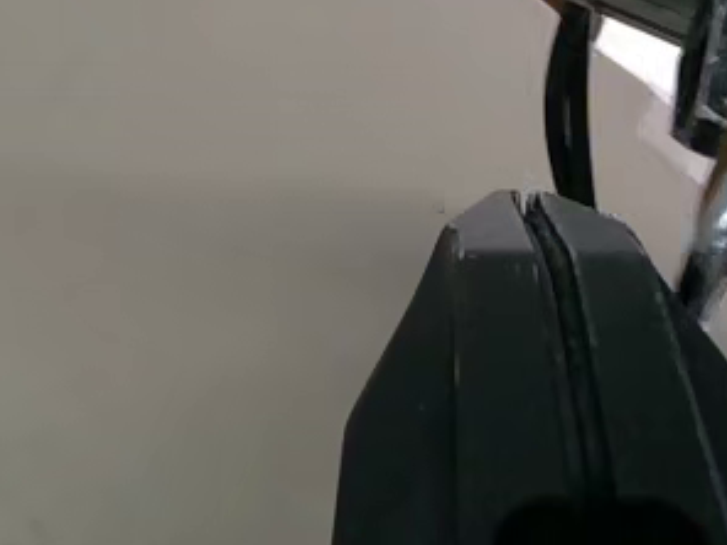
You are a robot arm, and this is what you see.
* **closest to lens, the spot at (708, 23) or the small silvery key at (720, 234):** small silvery key at (720, 234)
* **closest to lens, the spot at (482, 335) or the spot at (588, 18):** spot at (482, 335)
* **closest to lens, the spot at (615, 394) or the spot at (79, 529):** spot at (615, 394)
* **the small silvery key at (720, 234) / the spot at (482, 335) distance (inches):** 2
* **camera-to-spot at (492, 305) distance (inches):** 3
